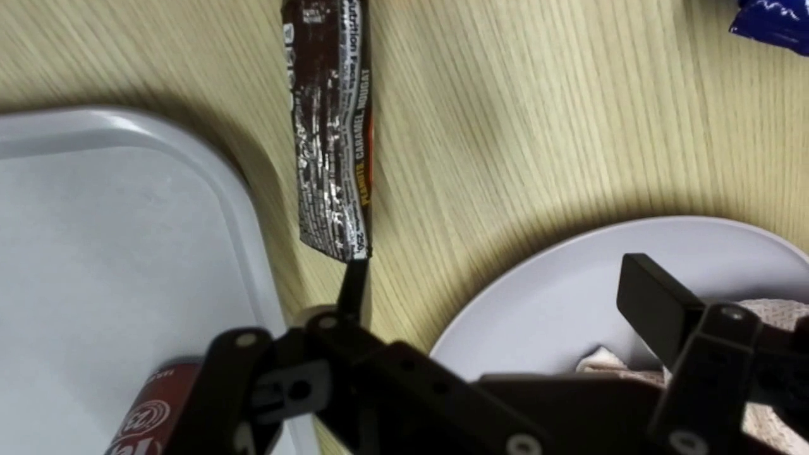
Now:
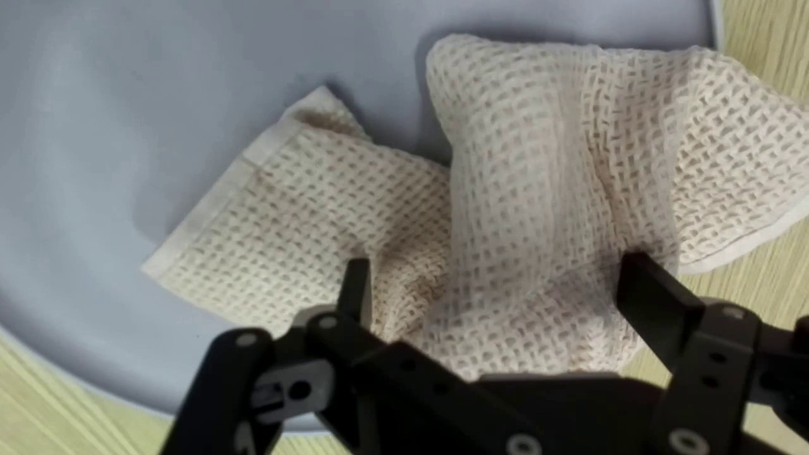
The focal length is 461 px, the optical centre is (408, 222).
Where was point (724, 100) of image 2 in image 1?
out of view
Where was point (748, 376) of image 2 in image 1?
on the gripper
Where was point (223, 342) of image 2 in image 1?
on the gripper
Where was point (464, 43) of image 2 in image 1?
hidden
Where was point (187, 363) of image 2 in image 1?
out of view
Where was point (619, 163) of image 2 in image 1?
hidden
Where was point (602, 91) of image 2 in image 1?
hidden
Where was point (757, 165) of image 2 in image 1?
out of view
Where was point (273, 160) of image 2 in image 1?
hidden
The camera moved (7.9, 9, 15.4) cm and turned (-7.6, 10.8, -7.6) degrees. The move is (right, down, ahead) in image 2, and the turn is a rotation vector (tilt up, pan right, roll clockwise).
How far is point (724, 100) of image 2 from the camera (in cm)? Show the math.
In image 1: out of view, so can't triangulate
Estimated depth ~ 14.1 cm
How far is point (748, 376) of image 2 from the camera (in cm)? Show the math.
In image 1: it moves with the camera, so can't triangulate
Estimated depth ~ 8.6 cm
